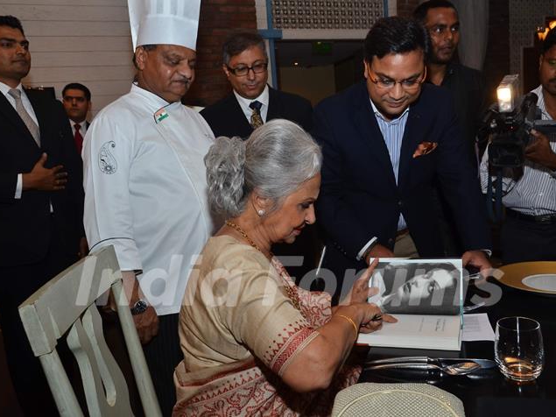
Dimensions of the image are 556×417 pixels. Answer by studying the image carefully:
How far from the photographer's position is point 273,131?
120cm

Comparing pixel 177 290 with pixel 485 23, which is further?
pixel 485 23

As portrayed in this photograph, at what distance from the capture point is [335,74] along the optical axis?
989 centimetres

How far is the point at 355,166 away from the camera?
1905mm

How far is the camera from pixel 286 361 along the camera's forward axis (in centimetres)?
99

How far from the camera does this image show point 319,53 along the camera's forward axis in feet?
18.4

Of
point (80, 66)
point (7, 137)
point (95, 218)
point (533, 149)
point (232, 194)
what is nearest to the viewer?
point (232, 194)

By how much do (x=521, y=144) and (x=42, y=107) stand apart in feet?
7.16

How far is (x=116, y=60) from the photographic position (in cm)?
483

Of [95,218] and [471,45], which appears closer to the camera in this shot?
[95,218]

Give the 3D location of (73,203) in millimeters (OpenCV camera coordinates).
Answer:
(-1043, -25, 2683)

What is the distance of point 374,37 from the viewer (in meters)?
1.68

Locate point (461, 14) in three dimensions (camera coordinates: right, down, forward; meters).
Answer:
(1.83, -1.93, 5.14)

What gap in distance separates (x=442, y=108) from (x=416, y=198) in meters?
0.35

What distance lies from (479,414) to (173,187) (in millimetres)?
1152

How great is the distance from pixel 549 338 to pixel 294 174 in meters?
0.66

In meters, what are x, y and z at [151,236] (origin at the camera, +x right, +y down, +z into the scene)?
(-0.41, 0.09, 1.69)

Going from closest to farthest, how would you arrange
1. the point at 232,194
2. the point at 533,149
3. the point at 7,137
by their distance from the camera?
the point at 232,194 < the point at 533,149 < the point at 7,137

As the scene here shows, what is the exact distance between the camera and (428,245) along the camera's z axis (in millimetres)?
1979

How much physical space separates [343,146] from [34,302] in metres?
1.24

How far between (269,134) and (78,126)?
3596 mm

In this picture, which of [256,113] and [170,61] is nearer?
[170,61]

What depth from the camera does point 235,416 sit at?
1.16 meters
